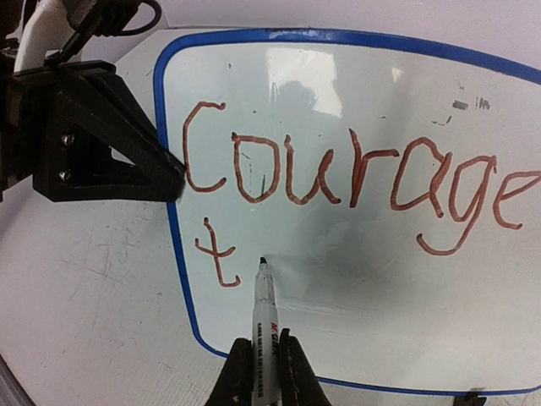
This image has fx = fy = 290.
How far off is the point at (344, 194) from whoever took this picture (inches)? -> 4.7 in
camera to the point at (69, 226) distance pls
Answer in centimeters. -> 32.1 cm
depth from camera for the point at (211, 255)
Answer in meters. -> 0.156 m
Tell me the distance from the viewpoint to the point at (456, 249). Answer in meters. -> 0.111 m
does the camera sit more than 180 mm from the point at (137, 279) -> yep
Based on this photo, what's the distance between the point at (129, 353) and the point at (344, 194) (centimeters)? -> 24.1 cm
